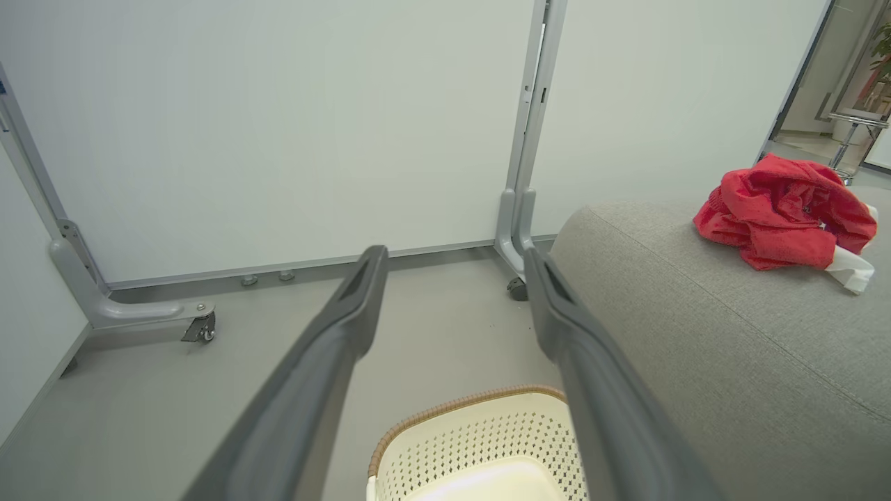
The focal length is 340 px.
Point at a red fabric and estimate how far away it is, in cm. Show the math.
Location: (771, 202)
Endpoints: (758, 268), (822, 165)
Apparent span = √((822 − 758)² + (268 − 165)²) = 121 px
Actual span ≈ 13.9 cm
Distance = focal length × actual span ÷ apparent span = 340 × 13.9 ÷ 121 = 39.1 cm
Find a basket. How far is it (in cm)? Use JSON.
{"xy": [484, 447], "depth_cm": 50.6}
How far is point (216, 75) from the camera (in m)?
0.591
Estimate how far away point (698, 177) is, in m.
1.148
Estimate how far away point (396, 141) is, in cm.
76.0
